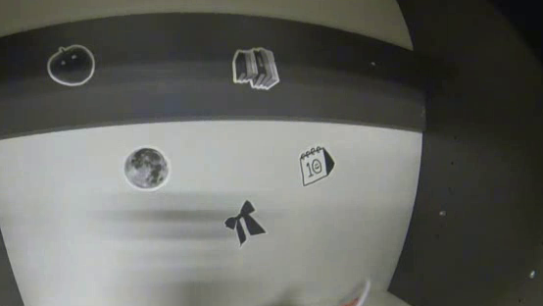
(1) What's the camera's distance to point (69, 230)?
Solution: Maybe 24.3 centimeters.
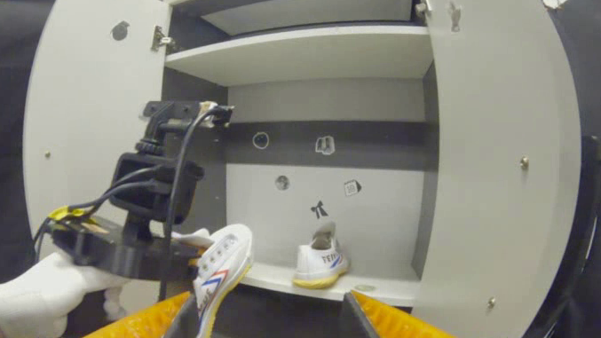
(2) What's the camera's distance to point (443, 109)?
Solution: Maybe 33.3 centimeters.
